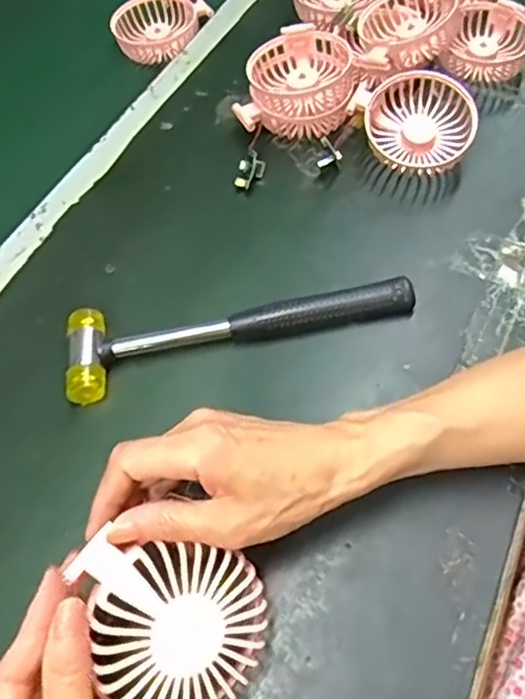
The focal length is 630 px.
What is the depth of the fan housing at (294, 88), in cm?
56.1
